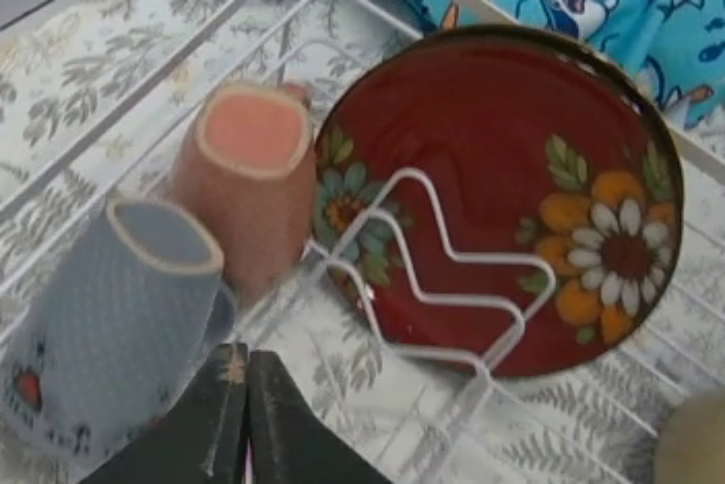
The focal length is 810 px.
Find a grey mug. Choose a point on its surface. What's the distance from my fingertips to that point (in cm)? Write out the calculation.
Where the fingertips would meet: at (247, 366), depth ~ 14.9 cm
Grey mug: at (135, 303), depth ~ 27.5 cm
Ahead = object depth - fingertip depth = 27.5 - 14.9 = 12.6 cm
Right of the fingertips ~ -3.9 cm
Down from the fingertips ~ -0.6 cm
Distance = sqrt(ahead**2 + right**2 + down**2) = sqrt(12.6**2 + (-3.9)**2 + (-0.6)**2) = 13.2 cm
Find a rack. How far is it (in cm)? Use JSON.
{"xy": [461, 437], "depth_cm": 39.0}
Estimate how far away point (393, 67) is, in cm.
33.4
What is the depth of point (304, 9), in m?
0.489
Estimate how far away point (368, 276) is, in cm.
39.1
